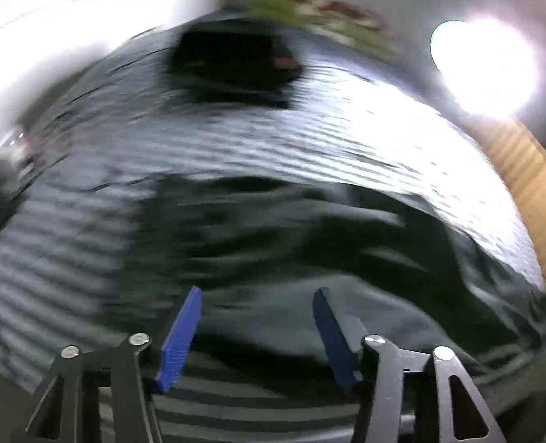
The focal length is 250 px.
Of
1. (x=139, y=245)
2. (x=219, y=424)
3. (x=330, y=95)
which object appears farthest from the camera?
(x=330, y=95)

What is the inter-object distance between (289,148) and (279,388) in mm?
304

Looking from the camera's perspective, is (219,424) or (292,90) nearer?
(219,424)

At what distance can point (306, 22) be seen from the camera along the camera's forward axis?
1022mm

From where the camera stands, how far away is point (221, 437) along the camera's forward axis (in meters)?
0.139

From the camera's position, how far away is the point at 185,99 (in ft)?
1.210

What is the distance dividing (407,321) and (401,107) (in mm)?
658

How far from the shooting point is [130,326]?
17.1cm

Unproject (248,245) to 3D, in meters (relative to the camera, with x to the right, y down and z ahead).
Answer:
(-0.022, 0.022, 0.225)

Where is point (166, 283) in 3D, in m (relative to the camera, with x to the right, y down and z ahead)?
(-0.093, 0.055, 0.202)

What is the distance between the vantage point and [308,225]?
0.242 m

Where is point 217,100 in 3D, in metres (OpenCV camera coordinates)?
(-0.090, -0.202, 0.380)

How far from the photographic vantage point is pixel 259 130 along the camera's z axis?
1.190ft

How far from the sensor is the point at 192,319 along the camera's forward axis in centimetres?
9.7

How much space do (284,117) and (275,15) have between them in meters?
1.098

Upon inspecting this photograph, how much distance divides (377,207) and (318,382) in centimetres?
20.9

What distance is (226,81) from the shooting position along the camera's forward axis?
1.111 feet

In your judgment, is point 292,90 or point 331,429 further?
point 292,90

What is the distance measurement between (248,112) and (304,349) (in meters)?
0.350

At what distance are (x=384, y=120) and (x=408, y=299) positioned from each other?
447 mm

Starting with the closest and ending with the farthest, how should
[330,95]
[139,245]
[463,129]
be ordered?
[139,245], [330,95], [463,129]

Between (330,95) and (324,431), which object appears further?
(330,95)

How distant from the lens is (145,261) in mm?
208
